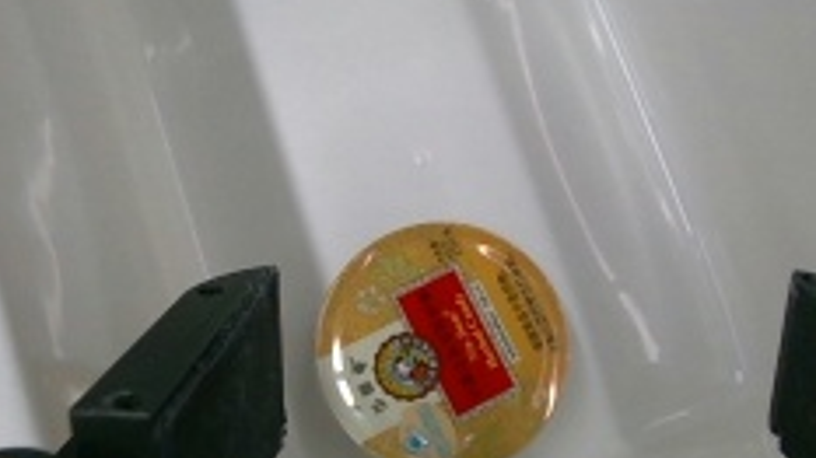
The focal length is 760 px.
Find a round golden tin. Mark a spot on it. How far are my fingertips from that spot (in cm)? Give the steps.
Where the fingertips would meet: pixel (514, 302), depth ≈ 11.2 cm
Round golden tin: pixel (443, 337), depth ≈ 20.8 cm
Ahead = object depth - fingertip depth = 20.8 - 11.2 = 9.6 cm
Right of the fingertips ≈ -1.2 cm
Down from the fingertips ≈ 1.5 cm
Total distance = √(ahead² + right² + down²) = √(9.6² + (-1.2)² + 1.5²) = 9.8 cm
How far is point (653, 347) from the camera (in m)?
0.243
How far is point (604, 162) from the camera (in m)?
0.252
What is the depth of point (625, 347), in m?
0.242
